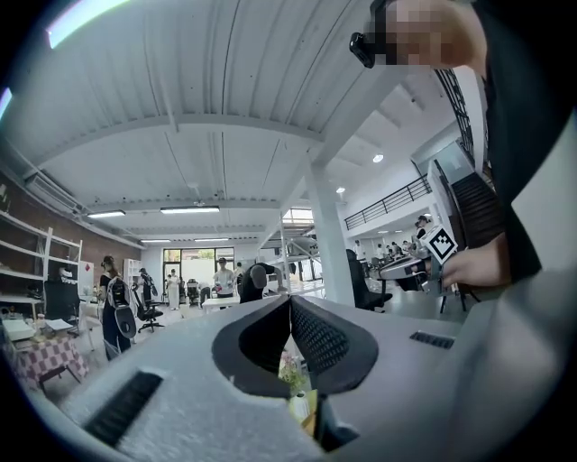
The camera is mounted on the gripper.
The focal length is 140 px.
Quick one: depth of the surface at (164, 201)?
approximately 2.37 m
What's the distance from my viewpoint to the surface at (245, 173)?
approximately 2.20 m
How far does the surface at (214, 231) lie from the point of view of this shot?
approximately 4.31 m
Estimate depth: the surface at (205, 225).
approximately 4.15 m
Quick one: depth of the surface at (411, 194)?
approximately 5.02 m
